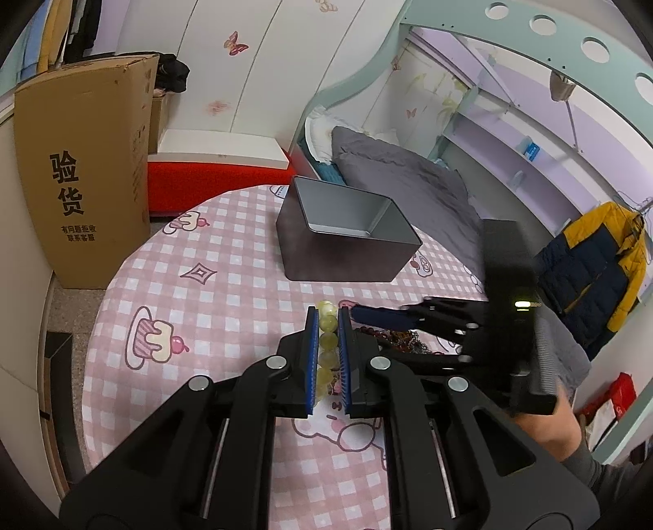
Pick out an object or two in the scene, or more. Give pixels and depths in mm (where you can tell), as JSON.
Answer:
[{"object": "pink checked tablecloth", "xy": [229, 302], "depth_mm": 206}, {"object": "bed", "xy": [408, 179], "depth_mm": 1256}, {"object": "pale yellow bead bracelet", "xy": [327, 326]}, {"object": "grey box", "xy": [339, 261], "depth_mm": 250}, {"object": "tall cardboard box", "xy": [82, 175]}]

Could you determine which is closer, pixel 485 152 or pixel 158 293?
pixel 158 293

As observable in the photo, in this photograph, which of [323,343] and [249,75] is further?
[249,75]

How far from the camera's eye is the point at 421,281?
13.44 inches

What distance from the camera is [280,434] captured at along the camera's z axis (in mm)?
143

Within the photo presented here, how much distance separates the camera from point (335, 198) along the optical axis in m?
0.31

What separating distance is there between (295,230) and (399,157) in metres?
1.28

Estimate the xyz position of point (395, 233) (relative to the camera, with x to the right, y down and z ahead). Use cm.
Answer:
(8.6, -2.2, 31.5)

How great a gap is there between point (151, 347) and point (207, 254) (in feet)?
0.36

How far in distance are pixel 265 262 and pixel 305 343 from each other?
17.8 centimetres

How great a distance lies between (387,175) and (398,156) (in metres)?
0.25

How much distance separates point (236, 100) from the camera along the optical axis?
108.3cm

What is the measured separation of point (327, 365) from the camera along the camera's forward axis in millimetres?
114

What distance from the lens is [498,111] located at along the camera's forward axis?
134.0cm

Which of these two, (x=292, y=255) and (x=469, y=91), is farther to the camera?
(x=469, y=91)

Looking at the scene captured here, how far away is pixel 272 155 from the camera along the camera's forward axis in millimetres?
1150

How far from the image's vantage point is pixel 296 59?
1.02 m

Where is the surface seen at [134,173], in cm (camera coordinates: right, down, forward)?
(-59.2, -23.8, 57.8)
